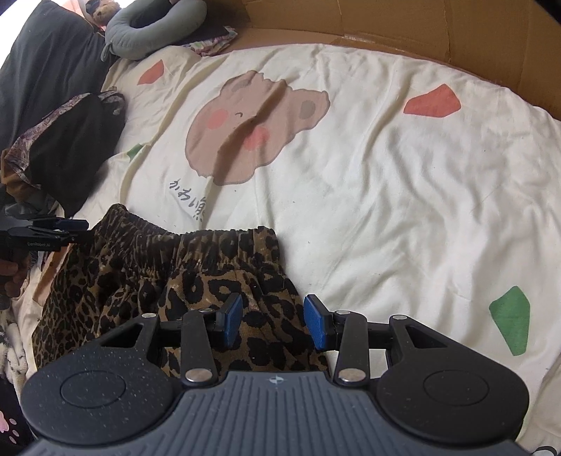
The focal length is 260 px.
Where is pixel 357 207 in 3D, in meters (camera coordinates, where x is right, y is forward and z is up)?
(0.071, 0.227, 0.030)

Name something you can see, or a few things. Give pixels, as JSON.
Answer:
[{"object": "leopard-print shorts", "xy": [168, 280]}]

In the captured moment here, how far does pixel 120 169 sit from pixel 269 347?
0.41 metres

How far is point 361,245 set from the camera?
21.3 centimetres

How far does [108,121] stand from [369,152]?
507 mm

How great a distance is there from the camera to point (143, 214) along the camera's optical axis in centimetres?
33.2

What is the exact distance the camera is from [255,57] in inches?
15.31

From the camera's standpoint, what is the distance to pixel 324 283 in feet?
0.70

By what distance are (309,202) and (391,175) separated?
84 mm

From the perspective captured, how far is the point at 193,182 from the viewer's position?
312mm

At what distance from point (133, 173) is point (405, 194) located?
1.305 ft

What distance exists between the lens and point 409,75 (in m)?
0.27

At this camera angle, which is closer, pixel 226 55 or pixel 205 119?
pixel 205 119

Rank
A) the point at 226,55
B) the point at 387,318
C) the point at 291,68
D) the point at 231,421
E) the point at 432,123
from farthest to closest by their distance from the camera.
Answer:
1. the point at 226,55
2. the point at 291,68
3. the point at 432,123
4. the point at 387,318
5. the point at 231,421

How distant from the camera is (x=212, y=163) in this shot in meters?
0.31

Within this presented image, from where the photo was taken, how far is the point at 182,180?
1.062 feet

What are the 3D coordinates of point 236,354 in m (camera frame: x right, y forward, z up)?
(-0.029, 0.169, -0.078)

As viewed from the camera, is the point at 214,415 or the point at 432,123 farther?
the point at 432,123
